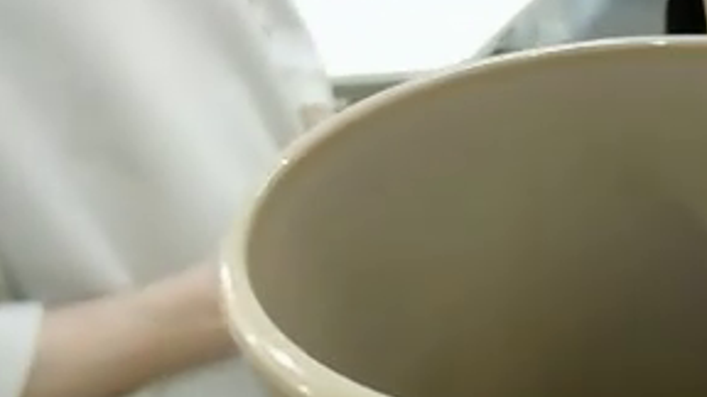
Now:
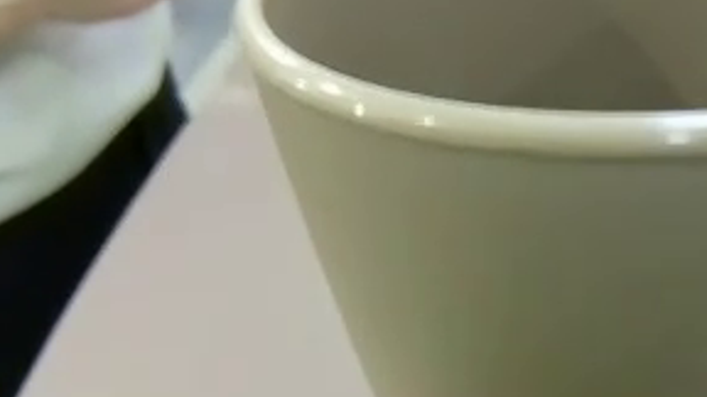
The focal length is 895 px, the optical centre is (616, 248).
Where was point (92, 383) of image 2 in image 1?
out of view
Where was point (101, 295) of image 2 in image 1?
out of view
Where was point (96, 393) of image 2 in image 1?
out of view
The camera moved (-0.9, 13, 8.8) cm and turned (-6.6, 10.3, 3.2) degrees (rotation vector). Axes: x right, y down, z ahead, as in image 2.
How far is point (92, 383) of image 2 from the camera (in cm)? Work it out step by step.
Match in image 1: out of view, so can't triangulate
Depth by eye ≈ 25.1 cm
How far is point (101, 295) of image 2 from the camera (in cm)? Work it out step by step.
Match in image 1: out of view, so can't triangulate
Depth by eye ≈ 28.8 cm
